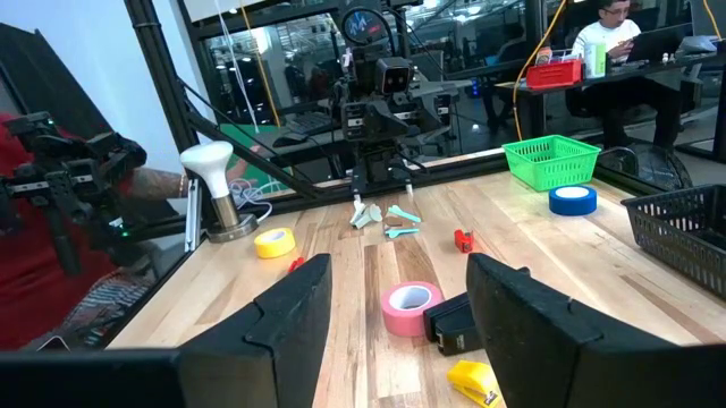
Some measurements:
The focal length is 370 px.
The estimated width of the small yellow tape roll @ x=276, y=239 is 2.4 in.
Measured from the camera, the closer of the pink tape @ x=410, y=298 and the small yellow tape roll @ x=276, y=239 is the pink tape.
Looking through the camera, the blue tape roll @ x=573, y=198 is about 20.3 in away.
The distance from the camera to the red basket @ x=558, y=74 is 87.6 in.
